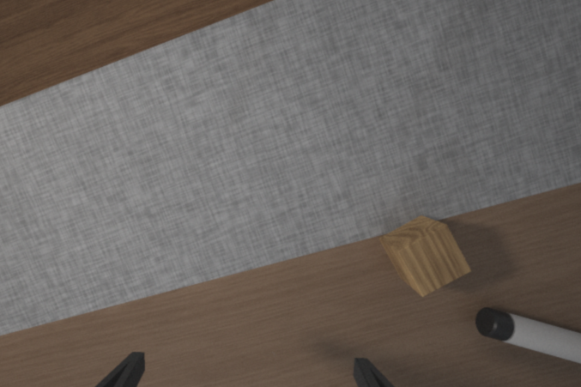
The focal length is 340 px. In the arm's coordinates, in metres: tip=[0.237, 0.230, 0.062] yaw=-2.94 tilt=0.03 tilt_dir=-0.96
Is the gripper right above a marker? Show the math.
Marker: at (547, 339)
Spot straight below the gripper: (252, 301)
Offset right in the image ~ 0.167 m
Offset up in the image ~ -0.009 m
Image right, in the arm's axes = (cos(yaw), sin(yaw)) = (cos(-2.94), sin(-2.94)) = (-0.980, -0.200)
Image up, in the arm's axes = (-sin(yaw), cos(yaw)) = (0.200, -0.980)
Move = offset right * image right + offset up * image up = 0.167 * (-0.980, -0.200) + (-0.009) * (0.200, -0.980) = (-0.165, -0.025) m
Target = tip + move = (0.237, 0.230) + (-0.165, -0.025) = (0.072, 0.205) m
Length of the move = sqrt((-0.165)**2 + (-0.025)**2) = 0.167 m
Lined up (within 0.02 m)? 0.167 >= 0.02, so no
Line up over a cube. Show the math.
Cube: at (425, 254)
Spot straight below the gripper: (252, 301)
Offset right in the image ~ 0.089 m
Offset up in the image ~ 0.041 m
Image right, in the arm's axes = (cos(yaw), sin(yaw)) = (cos(-2.94), sin(-2.94)) = (-0.980, -0.200)
Image up, in the arm's axes = (-sin(yaw), cos(yaw)) = (0.200, -0.980)
Move = offset right * image right + offset up * image up = 0.089 * (-0.980, -0.200) + 0.041 * (0.200, -0.980) = (-0.079, -0.058) m
Target = tip + move = (0.237, 0.230) + (-0.079, -0.058) = (0.158, 0.172) m
Length of the move = sqrt((-0.079)**2 + (-0.058)**2) = 0.098 m
Lined up to begin with (within 0.02 m)? 0.098 >= 0.02, so no
